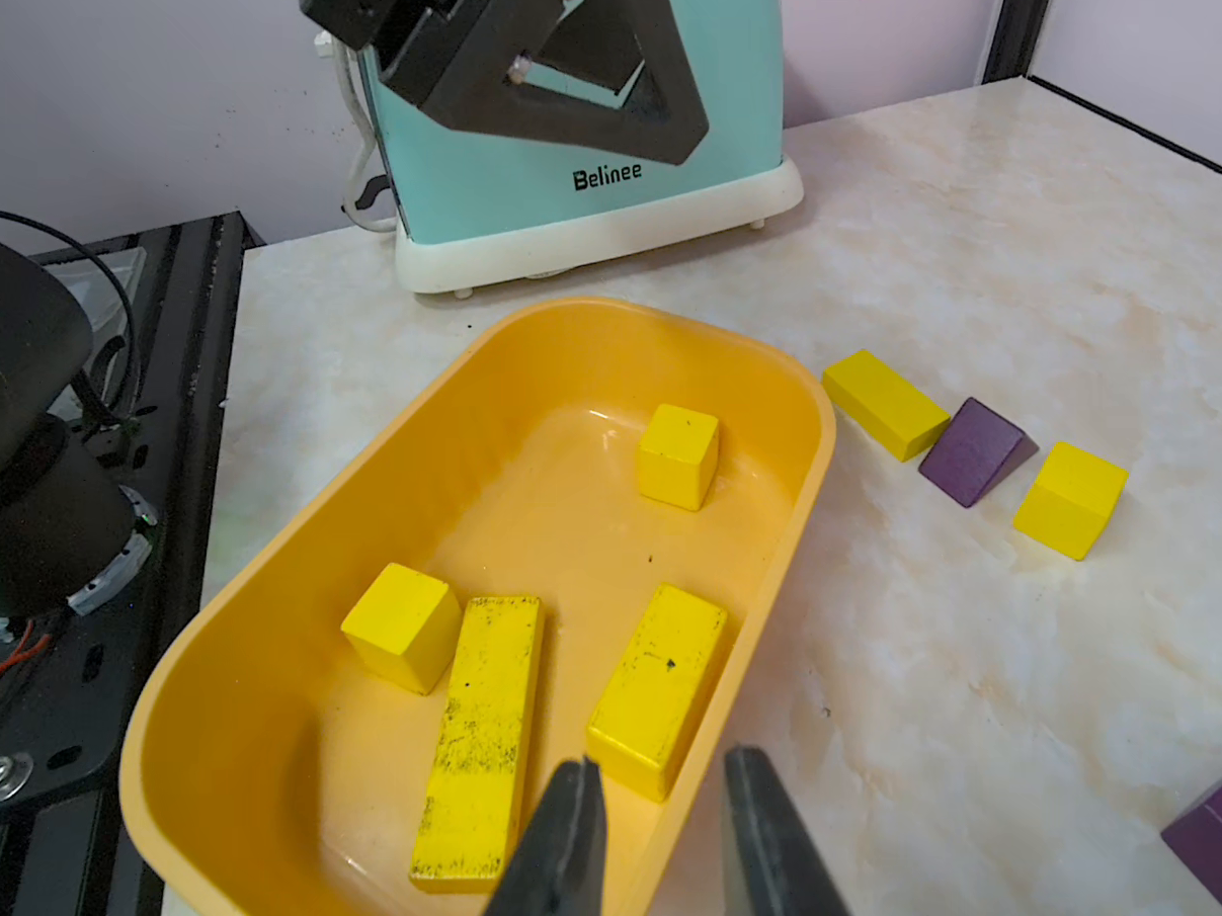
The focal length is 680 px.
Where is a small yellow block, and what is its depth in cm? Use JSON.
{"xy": [884, 402], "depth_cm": 34.2}
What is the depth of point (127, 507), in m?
0.296
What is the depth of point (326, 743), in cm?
25.1
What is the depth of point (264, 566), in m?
0.230
